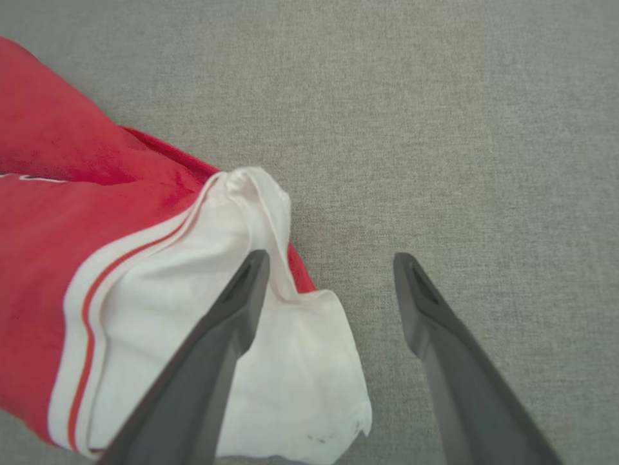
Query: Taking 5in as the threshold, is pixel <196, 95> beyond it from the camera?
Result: yes
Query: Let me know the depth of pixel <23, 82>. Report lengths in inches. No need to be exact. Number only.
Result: 7
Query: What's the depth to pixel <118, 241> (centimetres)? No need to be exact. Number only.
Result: 13
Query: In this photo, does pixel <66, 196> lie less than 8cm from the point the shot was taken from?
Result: no
